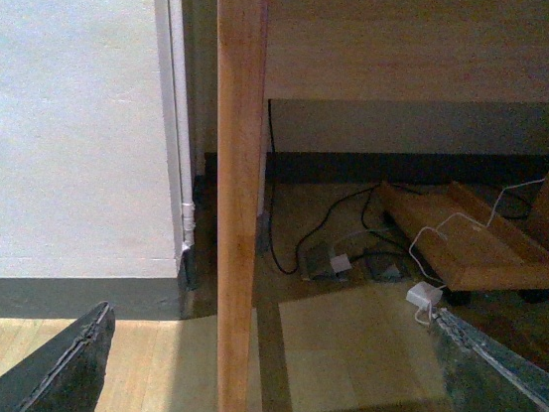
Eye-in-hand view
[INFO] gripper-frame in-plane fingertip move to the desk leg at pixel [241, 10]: Left: 0.4 centimeters / up: 6.9 centimeters.
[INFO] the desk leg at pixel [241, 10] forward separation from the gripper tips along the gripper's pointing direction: 23.7 centimeters.
